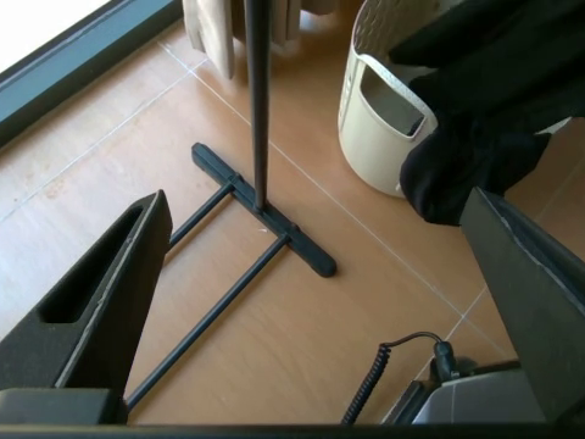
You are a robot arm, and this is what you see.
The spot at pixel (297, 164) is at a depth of 36.8 in.
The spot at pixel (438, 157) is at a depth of 23.1 in.
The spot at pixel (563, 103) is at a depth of 23.5 in.
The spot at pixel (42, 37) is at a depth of 35.6 in.
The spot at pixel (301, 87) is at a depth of 39.2 in.
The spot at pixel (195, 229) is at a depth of 34.2 in.
